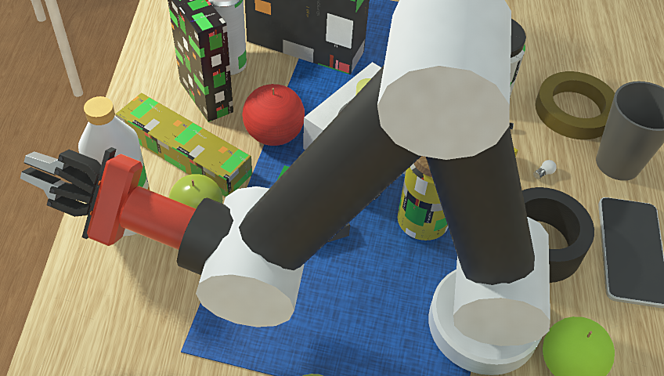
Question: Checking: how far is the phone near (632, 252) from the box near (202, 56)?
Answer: ~0.593 meters.

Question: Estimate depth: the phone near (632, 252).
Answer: ~0.957 meters.

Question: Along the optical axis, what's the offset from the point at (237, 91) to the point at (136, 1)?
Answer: ~1.464 meters.

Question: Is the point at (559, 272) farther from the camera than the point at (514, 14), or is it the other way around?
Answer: The point at (514, 14).

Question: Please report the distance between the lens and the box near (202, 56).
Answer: ~0.974 meters.

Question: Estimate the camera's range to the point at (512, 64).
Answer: ~1.029 meters.

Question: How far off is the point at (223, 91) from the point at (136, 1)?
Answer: ~1.688 meters.

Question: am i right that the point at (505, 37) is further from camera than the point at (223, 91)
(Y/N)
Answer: N.

